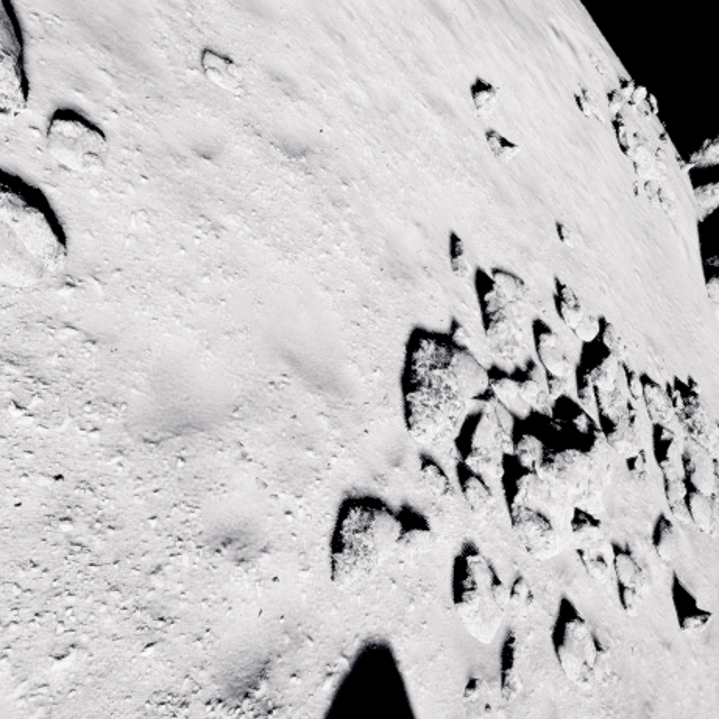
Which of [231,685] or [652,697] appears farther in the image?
[652,697]

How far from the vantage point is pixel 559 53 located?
54.1 feet

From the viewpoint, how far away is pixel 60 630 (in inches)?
124

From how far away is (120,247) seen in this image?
4.53 m

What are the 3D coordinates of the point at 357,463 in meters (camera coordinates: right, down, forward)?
(-0.03, 1.20, 5.57)

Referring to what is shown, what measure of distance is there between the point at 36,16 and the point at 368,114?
4791mm

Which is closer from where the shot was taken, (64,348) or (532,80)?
(64,348)

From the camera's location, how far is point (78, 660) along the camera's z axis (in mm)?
3155

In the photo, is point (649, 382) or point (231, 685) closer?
point (231, 685)

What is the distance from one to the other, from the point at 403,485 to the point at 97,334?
12.2 feet

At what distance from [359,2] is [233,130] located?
498 cm

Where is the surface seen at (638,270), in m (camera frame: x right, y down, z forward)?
(8.10, -2.52, 15.38)

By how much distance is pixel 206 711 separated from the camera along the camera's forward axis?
11.8ft

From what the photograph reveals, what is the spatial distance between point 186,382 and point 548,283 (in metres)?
8.61

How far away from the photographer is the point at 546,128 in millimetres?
13735

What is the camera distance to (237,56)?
6.63 metres

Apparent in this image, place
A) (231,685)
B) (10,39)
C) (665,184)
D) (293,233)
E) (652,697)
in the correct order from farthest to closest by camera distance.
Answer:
(665,184) → (652,697) → (293,233) → (10,39) → (231,685)

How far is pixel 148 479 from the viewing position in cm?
392

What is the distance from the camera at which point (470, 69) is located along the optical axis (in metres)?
11.6

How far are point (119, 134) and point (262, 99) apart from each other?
2339mm

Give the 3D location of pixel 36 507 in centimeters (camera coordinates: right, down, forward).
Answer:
(-229, 105, 332)

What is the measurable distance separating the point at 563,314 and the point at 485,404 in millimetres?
4359

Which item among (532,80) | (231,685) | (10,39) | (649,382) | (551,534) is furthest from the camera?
(532,80)
